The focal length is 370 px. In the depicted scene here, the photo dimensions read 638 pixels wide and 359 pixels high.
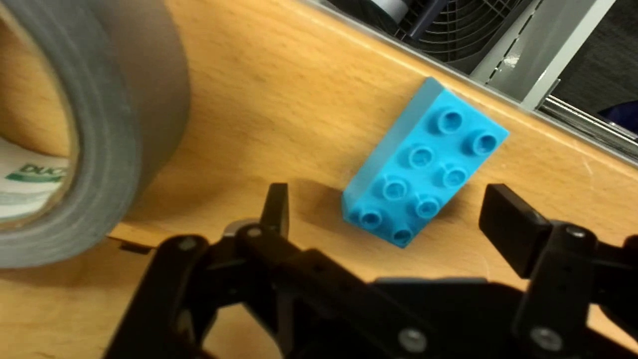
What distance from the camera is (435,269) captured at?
0.208m

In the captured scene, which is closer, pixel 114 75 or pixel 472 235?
pixel 114 75

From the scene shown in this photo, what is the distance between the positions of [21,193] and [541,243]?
0.202 m

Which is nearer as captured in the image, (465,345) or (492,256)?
(465,345)

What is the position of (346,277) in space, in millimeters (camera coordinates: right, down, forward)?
(6, 23, 87)

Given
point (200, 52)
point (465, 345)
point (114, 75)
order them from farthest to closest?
point (200, 52), point (114, 75), point (465, 345)

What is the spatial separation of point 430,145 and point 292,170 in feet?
0.212

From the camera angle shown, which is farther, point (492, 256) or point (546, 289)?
point (492, 256)

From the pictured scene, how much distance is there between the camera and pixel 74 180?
12.4cm

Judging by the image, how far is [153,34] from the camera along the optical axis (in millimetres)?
127

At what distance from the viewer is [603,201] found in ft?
0.597

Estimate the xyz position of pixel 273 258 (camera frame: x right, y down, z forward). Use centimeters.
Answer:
(-1.2, 2.1, 9.7)

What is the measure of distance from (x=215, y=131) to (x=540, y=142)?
14.7 centimetres

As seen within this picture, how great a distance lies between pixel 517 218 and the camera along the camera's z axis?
13.5cm

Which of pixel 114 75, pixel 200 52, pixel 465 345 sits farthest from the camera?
pixel 200 52

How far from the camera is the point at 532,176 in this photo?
0.175m

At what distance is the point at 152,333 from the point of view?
76 millimetres

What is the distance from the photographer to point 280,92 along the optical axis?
156mm

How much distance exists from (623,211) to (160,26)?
0.229m

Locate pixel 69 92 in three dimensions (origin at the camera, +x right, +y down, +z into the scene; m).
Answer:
(-0.073, -0.026, 0.107)

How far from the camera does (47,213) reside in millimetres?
132

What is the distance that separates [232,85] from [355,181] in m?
0.069

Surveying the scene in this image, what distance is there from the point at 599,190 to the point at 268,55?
0.556 ft
